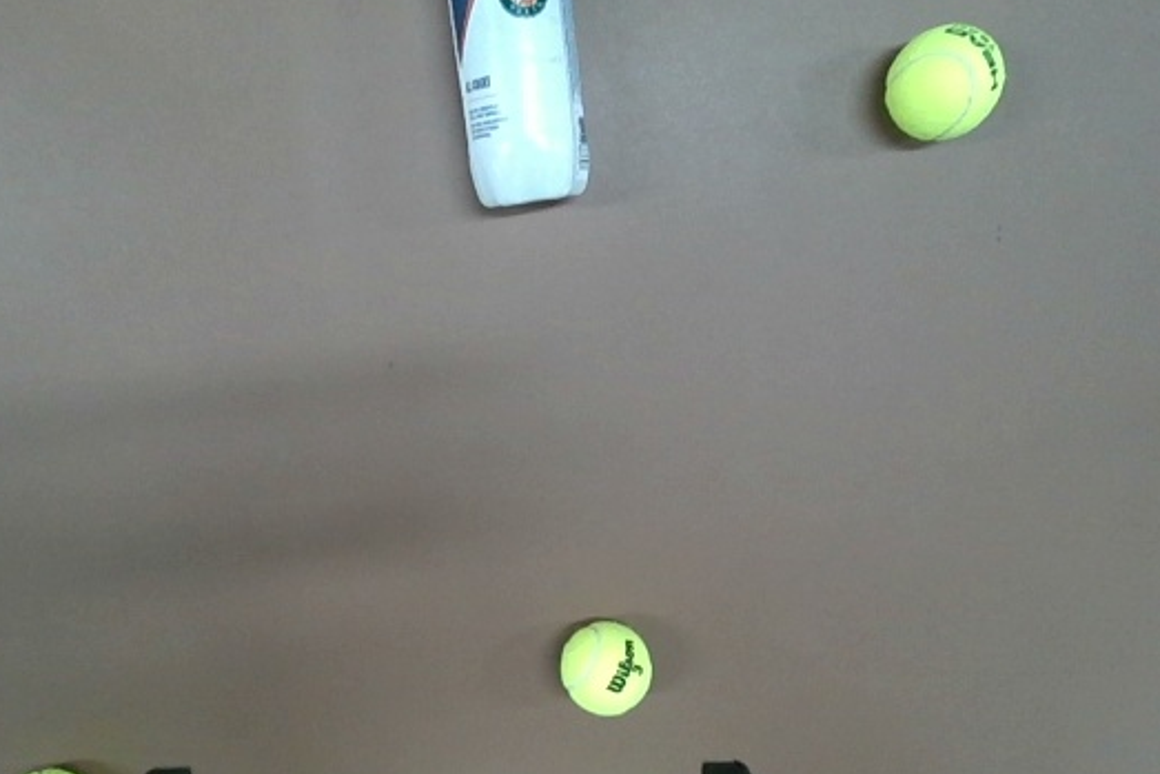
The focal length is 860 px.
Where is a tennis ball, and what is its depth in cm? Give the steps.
Location: (948, 74)
Edge pixels: (920, 33), (968, 128)
Size in pixels = sqrt((968 - 920)^2 + (128 - 33)^2) = 106 px
Actual size: about 6.5 cm
Depth = focal length * actual size / size in pixels = 860 * 6.5 / 106 = 52.7 cm
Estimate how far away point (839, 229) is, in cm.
59.1
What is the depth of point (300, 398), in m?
0.624
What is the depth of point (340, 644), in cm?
67.8
